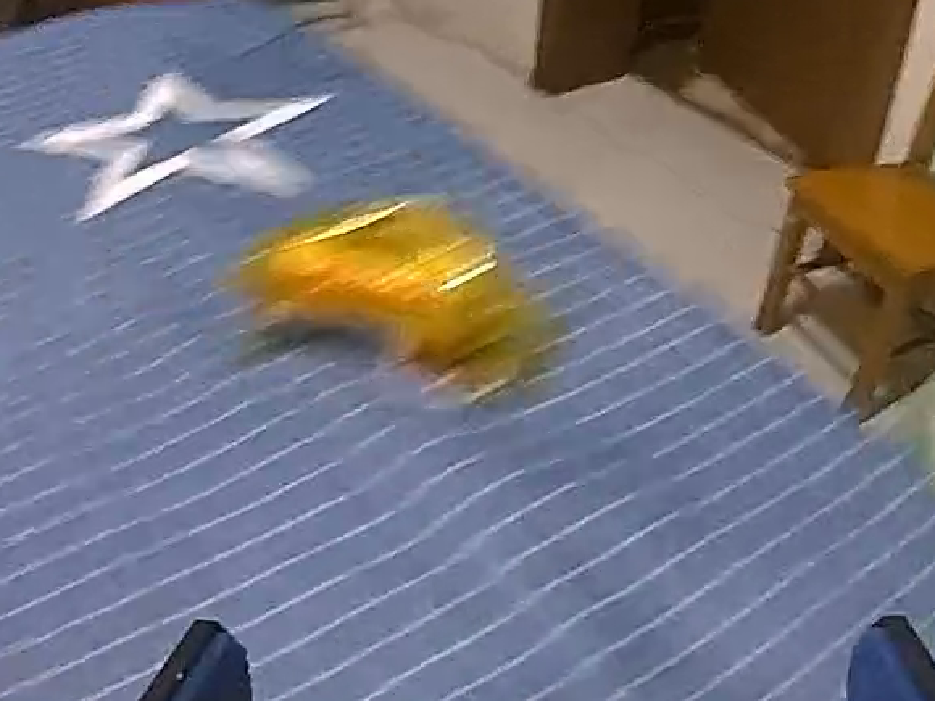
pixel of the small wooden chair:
column 921, row 207
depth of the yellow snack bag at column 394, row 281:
0.332 m
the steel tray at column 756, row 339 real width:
steel tray not visible
